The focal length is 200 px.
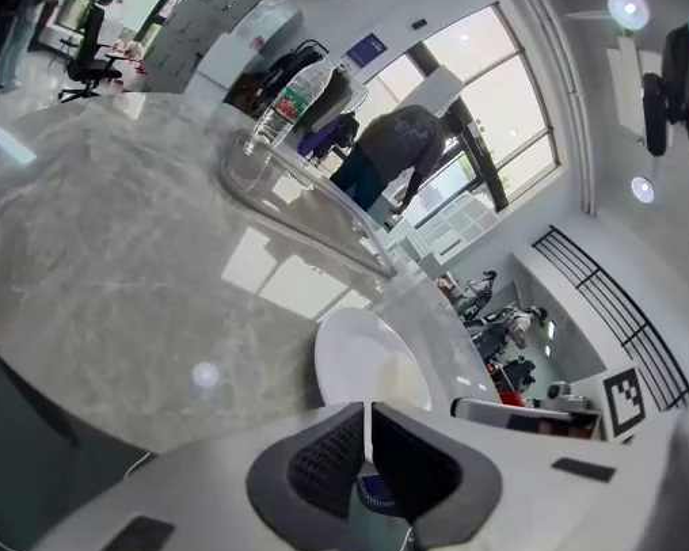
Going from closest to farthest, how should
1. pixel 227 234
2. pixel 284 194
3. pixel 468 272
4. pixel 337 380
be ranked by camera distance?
pixel 337 380 → pixel 227 234 → pixel 284 194 → pixel 468 272

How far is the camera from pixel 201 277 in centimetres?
12.0

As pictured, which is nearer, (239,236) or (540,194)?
(239,236)

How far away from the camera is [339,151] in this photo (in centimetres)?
257.6

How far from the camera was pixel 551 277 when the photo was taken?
3.152 m

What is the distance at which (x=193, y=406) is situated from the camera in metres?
0.071

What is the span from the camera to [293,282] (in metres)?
0.184

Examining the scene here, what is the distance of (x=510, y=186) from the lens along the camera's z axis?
3454 mm

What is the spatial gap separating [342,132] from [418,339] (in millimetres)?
2831

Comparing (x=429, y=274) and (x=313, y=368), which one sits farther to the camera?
(x=429, y=274)

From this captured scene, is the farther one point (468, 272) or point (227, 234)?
point (468, 272)

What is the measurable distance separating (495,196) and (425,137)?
3.496 metres

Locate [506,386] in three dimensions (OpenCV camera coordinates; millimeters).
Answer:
(2208, 1481, 2041)

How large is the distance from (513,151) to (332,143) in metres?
3.542

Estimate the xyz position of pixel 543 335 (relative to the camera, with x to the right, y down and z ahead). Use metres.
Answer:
(5.655, 1.595, 4.119)

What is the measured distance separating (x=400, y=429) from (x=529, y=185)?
5535 millimetres

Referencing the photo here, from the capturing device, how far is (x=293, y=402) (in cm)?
10.8

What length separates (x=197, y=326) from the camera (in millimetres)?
99

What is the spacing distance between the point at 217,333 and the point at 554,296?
17.138 ft

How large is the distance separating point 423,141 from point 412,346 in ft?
4.824

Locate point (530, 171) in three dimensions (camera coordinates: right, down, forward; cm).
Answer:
(396.1, -242.1, 322.6)

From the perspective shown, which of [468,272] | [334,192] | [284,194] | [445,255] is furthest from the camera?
[468,272]

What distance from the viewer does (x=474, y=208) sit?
9.272ft
